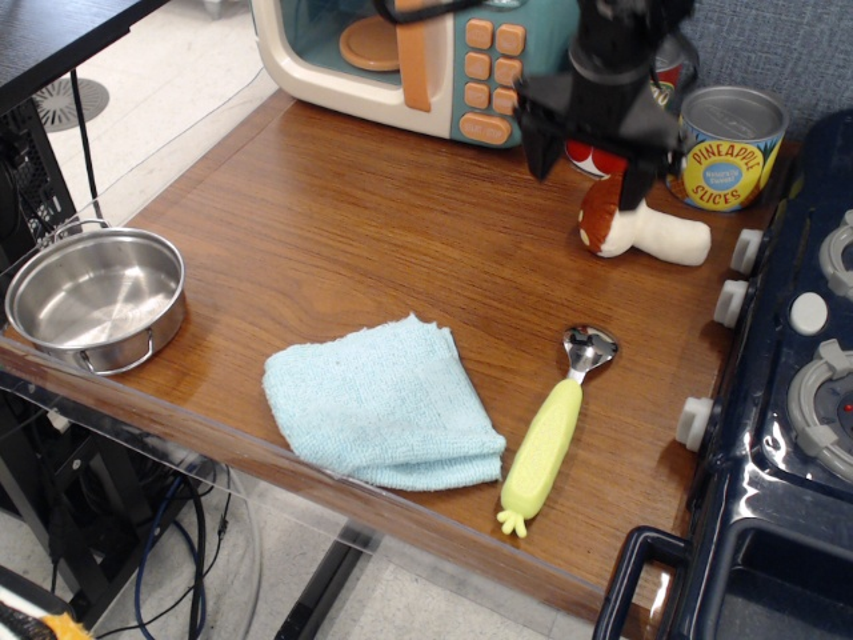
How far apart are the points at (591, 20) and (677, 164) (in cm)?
10.1
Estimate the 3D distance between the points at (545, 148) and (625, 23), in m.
0.114
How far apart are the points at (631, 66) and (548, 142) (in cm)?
8.6
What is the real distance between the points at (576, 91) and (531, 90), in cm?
3.6
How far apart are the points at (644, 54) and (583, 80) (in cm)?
3.2
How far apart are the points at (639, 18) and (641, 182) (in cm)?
10.4
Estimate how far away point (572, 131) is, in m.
0.452
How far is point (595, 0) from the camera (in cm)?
36.1
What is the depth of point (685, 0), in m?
0.368
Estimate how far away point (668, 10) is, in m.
0.358
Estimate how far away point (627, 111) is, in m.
0.418
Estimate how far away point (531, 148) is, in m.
0.469
